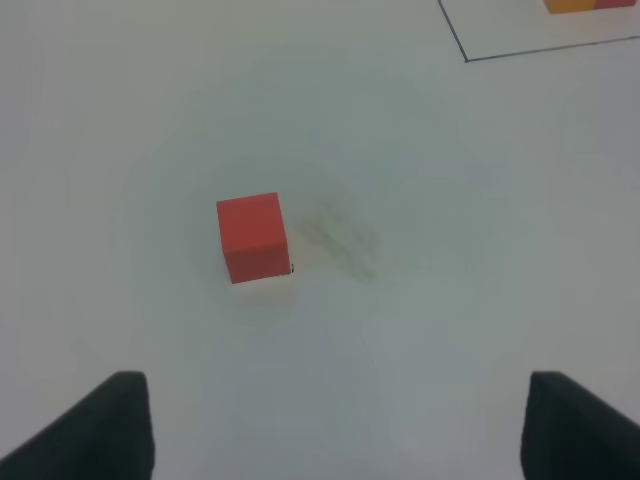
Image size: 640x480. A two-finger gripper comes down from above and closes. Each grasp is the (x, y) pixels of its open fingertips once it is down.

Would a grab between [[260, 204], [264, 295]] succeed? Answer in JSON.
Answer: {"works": true}

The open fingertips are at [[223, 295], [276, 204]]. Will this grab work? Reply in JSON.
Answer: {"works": true}

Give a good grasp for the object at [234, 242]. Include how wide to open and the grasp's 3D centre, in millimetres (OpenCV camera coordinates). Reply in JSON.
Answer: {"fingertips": [[208, 256], [301, 240]], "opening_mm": 60, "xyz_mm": [-45, 3, 390]}

